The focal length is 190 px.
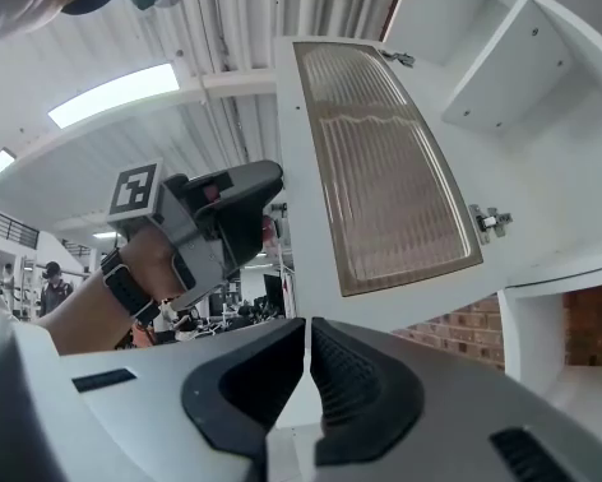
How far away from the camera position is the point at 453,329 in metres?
0.620

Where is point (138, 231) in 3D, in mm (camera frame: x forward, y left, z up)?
(161, 162, 7)

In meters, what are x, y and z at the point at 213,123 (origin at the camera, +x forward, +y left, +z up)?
(1.470, 0.798, 1.043)

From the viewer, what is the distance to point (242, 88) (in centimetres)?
115.7

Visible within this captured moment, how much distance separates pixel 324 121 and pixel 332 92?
0.084m

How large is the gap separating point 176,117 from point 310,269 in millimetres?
2093

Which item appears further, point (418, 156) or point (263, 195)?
point (418, 156)

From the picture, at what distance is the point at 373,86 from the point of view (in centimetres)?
29.2

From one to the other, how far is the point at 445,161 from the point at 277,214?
10.904ft

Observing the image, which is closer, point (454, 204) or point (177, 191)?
point (177, 191)

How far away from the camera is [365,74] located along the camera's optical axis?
30.3 cm

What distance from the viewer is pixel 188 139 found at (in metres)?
1.745

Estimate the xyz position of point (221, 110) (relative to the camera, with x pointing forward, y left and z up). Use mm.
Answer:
(1474, 746, 1182)

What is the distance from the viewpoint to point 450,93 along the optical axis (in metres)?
0.300

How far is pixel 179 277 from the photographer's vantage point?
17.2 cm

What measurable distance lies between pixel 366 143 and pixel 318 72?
0.673 feet

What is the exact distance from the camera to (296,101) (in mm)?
271

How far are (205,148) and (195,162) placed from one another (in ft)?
1.023

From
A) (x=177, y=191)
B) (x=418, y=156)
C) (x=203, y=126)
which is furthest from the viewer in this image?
(x=203, y=126)

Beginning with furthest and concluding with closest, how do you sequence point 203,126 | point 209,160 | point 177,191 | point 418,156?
point 209,160 > point 203,126 > point 418,156 > point 177,191

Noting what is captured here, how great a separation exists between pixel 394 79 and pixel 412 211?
0.318m

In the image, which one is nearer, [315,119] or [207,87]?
[315,119]

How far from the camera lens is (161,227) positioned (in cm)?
15.2
